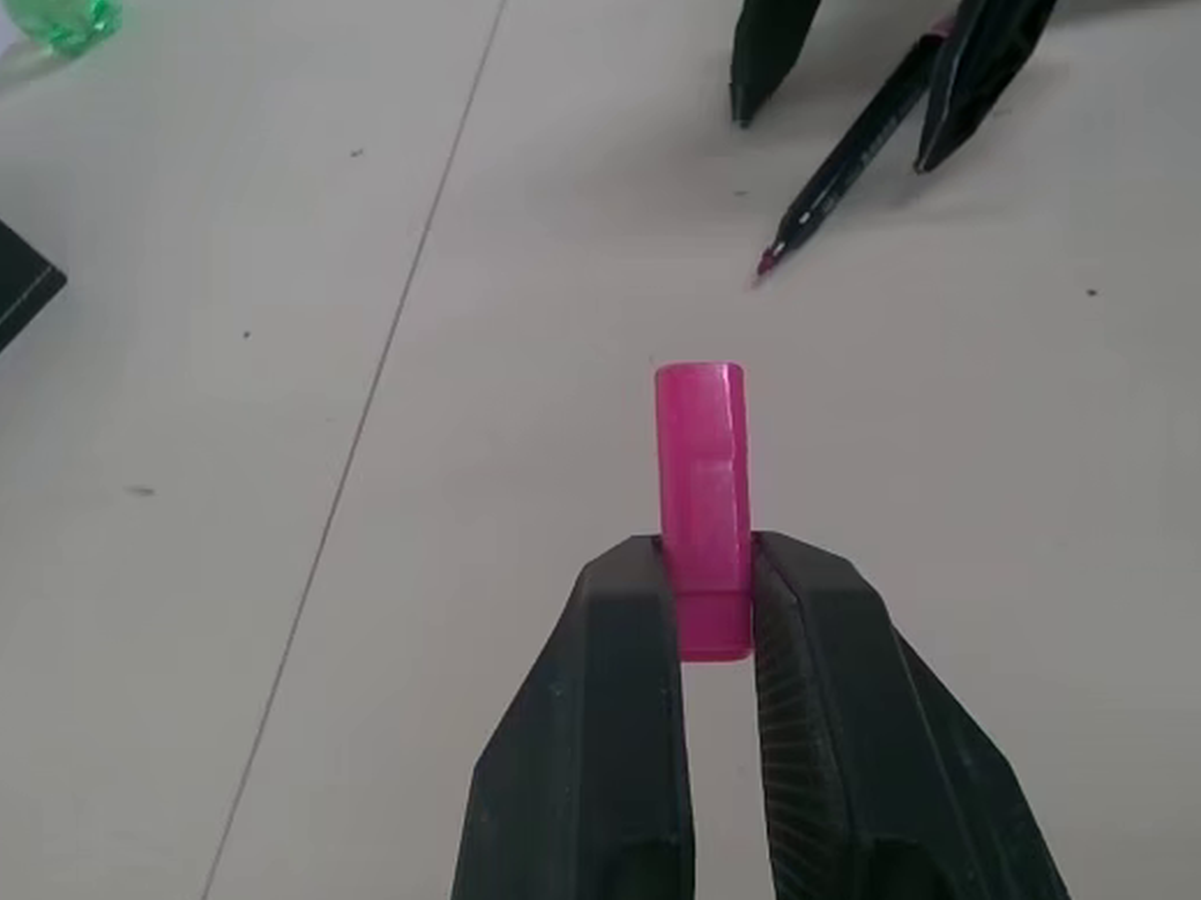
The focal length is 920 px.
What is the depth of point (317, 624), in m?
0.267
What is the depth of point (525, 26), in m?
0.402
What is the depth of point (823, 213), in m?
0.269
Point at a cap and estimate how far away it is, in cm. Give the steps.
Pixel: (700, 492)
Edges: (698, 364), (712, 661)
Apparent size = √((712 − 698)² + (661 − 364)²) = 297 px
Actual size ≈ 3.2 cm
Distance = focal length × actual size ÷ apparent size = 920 × 3.2 ÷ 297 = 9.9 cm
